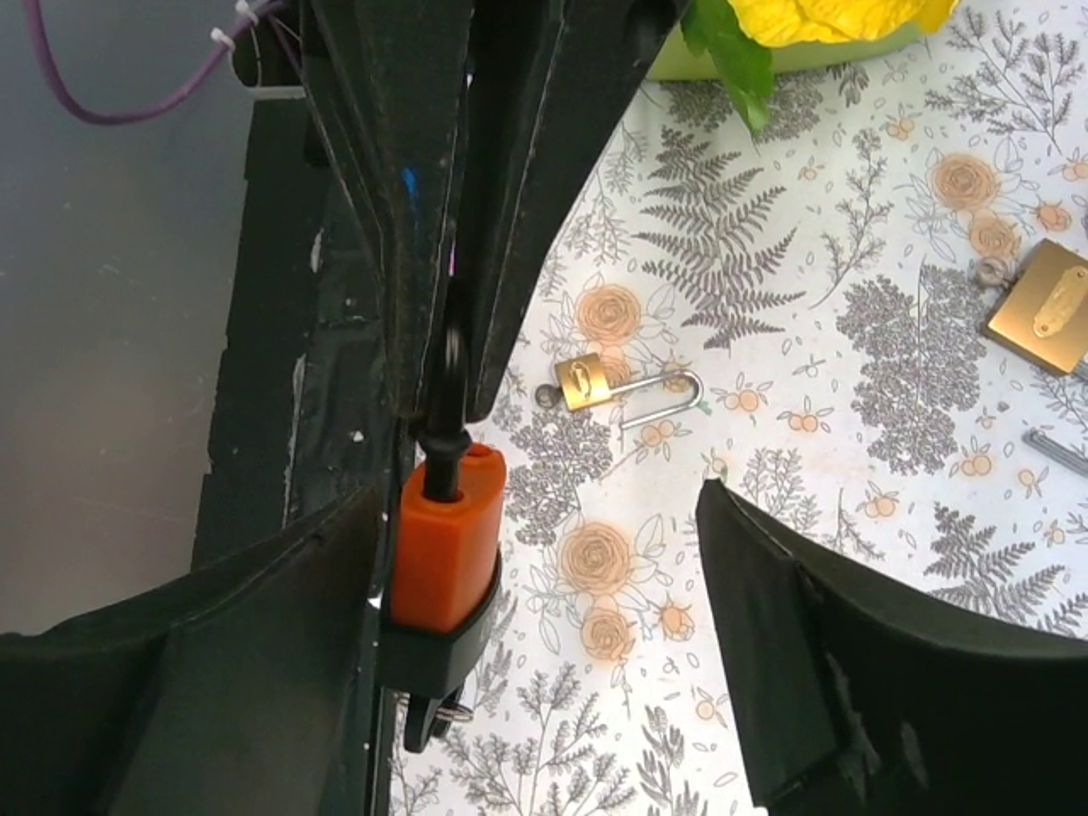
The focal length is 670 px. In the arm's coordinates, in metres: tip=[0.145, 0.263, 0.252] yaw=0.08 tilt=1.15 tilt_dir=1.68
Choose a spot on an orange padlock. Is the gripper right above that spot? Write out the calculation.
Orange padlock: pixel (447, 543)
Spot straight below the gripper: (572, 565)
Gap right in the picture ≈ -0.016 m
Gap up in the picture ≈ -0.011 m, ignoring height (the point only appears above the landing spot because of the viewpoint)
Picture right, in the arm's axes = (cos(yaw), sin(yaw)) = (cos(0.08), sin(0.08)) = (0.997, 0.080)
Picture up, in the arm's axes = (-sin(yaw), cos(yaw)) = (-0.080, 0.997)
Move = gap right · picture right + gap up · picture up = -0.016 · (0.997, 0.080) + (-0.011) · (-0.080, 0.997) = (-0.015, -0.012) m
Goal = tip + move = (0.145, 0.263) + (-0.015, -0.012) = (0.130, 0.251) m
Length of the move = √((-0.015)² + (-0.012)²) = 0.019 m
Lined up (within 0.02 m)? 0.019 < 0.02, so yes
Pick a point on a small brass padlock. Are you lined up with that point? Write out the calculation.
Small brass padlock: pixel (583, 386)
Spot straight below the gripper: (572, 565)
Gap right in the picture ≈ 0.008 m
Gap up in the picture ≈ 0.102 m
Picture right, in the arm's axes = (cos(yaw), sin(yaw)) = (cos(0.08), sin(0.08)) = (0.997, 0.080)
Picture up, in the arm's axes = (-sin(yaw), cos(yaw)) = (-0.080, 0.997)
Move = gap right · picture right + gap up · picture up = 0.008 · (0.997, 0.080) + 0.102 · (-0.080, 0.997) = (0.000, 0.102) m
Goal = tip + move = (0.145, 0.263) + (0.000, 0.102) = (0.145, 0.365) m
Length of the move = √(0.000² + 0.102²) = 0.102 m
Lined up (within 0.02 m)? 0.102 ≥ 0.02, so no
